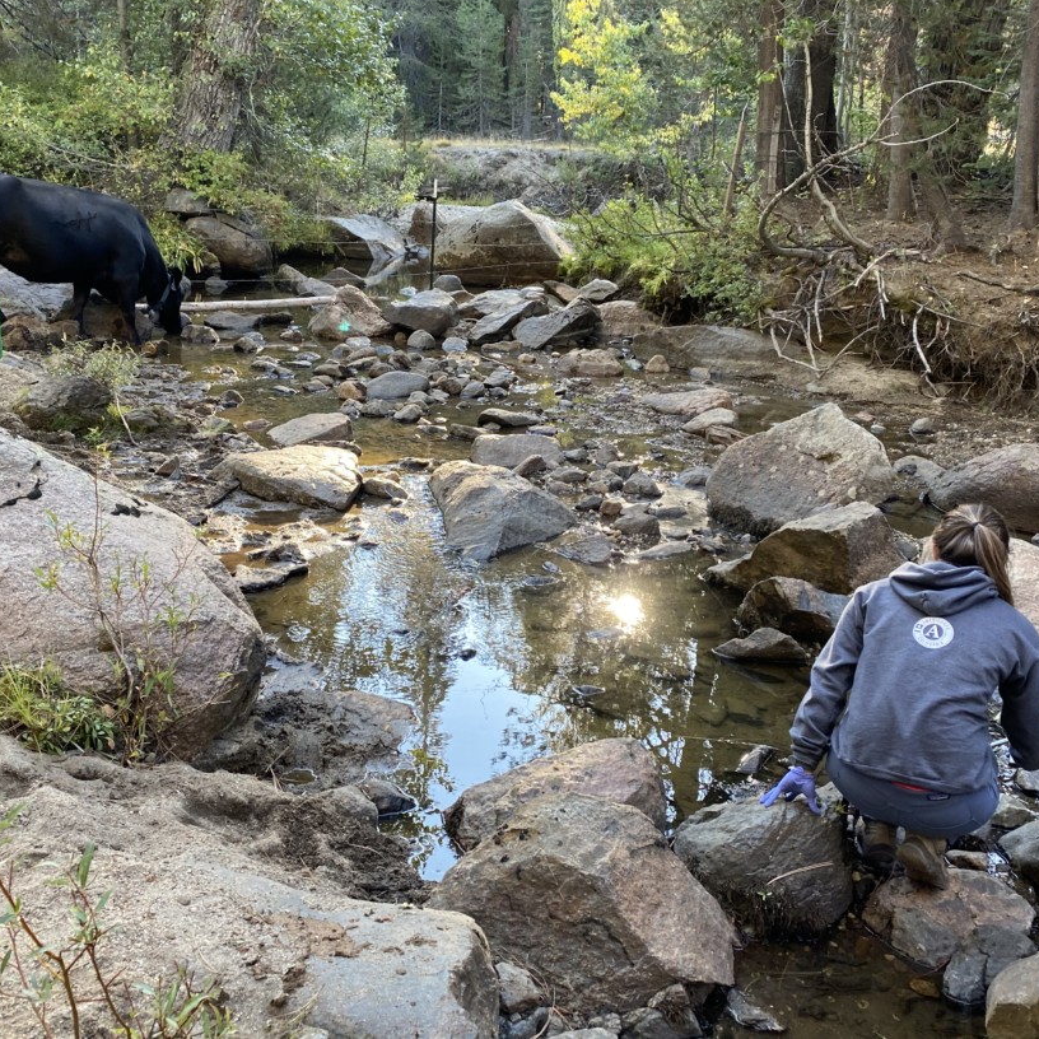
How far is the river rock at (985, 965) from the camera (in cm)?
338.7
